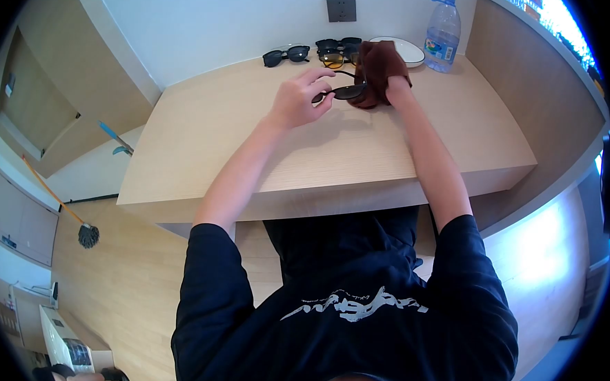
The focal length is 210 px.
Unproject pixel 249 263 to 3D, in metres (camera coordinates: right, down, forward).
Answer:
(-0.317, 0.421, 1.139)

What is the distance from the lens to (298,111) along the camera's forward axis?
32.1 cm

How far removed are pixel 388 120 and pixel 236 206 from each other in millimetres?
337

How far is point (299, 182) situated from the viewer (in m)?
0.37

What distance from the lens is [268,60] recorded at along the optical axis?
20.58 inches

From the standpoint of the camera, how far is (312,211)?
18.14 inches

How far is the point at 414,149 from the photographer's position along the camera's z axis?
1.085 feet

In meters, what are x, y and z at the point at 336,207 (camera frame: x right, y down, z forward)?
(0.069, 0.037, 0.454)

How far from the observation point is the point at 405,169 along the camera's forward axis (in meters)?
0.35

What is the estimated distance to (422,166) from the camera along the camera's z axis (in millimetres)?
317

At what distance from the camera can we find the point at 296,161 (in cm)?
37.6

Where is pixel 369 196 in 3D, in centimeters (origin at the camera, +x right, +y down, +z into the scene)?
(13.1, 1.2, 41.5)

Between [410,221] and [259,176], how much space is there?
44.9 centimetres

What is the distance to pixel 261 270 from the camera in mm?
1144
